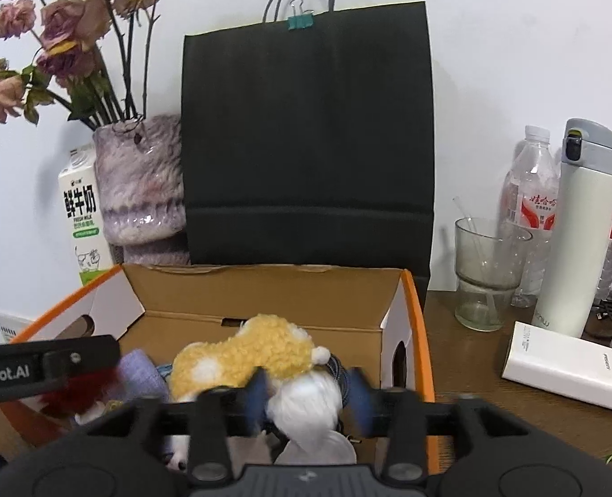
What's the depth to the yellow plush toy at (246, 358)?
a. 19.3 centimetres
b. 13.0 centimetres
a
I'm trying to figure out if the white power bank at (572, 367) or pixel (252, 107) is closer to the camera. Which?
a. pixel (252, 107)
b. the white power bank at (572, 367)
b
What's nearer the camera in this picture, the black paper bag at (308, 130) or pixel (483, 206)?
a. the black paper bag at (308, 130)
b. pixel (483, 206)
a
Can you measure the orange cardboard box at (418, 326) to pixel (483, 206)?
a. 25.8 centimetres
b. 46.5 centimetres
a
